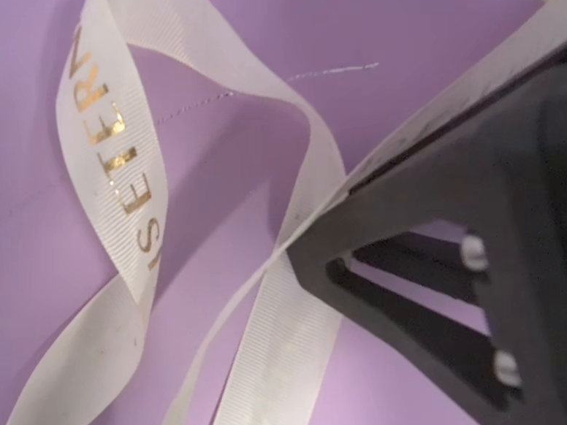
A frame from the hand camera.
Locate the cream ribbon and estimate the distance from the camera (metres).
(119, 161), 0.117 m
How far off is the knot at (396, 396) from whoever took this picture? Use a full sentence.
I'd need a view that shows the knot, and this one doesn't.
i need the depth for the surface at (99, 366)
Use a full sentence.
The range from the camera to the surface at (99, 366) is 0.130 m.
